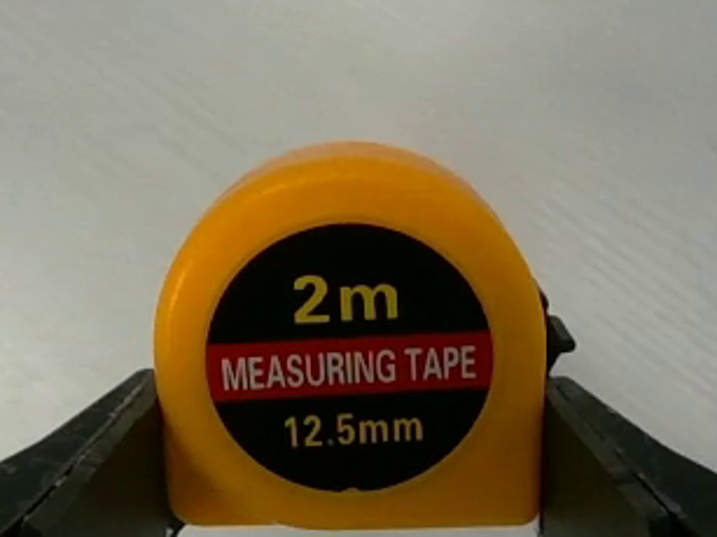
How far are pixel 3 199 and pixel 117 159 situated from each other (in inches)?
1.24

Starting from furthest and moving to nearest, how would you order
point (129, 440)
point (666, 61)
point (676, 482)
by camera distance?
1. point (666, 61)
2. point (129, 440)
3. point (676, 482)

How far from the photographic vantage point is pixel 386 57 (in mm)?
225

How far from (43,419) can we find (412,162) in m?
0.154

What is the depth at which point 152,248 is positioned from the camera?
0.233 meters

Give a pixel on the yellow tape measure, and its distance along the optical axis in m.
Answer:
(349, 335), 0.126 m

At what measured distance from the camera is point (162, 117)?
0.229 m

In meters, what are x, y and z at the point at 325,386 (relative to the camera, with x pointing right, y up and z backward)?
(-0.005, -0.016, -0.128)

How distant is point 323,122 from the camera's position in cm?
22.7

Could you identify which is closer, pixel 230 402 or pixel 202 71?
pixel 230 402

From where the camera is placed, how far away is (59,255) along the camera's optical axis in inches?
9.22

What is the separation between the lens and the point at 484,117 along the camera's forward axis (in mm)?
226

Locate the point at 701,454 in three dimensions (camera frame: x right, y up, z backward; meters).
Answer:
(0.087, -0.047, -0.234)

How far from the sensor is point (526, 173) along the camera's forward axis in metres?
0.227

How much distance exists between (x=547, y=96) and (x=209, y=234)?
0.410 feet

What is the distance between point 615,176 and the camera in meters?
0.226

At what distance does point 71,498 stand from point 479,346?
2.29 inches

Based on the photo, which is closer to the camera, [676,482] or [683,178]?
[676,482]
